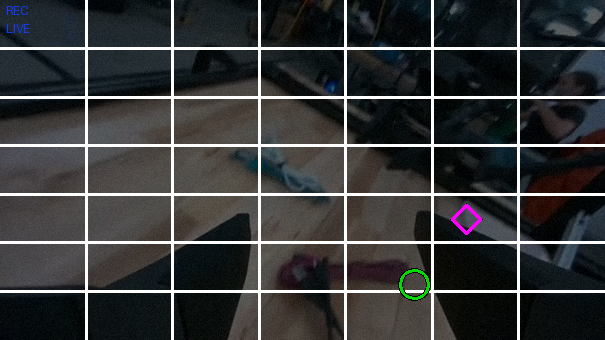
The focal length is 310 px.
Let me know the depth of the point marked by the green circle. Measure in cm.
38.3 centimetres or so.
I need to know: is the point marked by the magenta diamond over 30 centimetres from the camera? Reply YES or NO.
YES
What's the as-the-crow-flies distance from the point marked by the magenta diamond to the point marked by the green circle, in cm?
Around 26.8 centimetres.
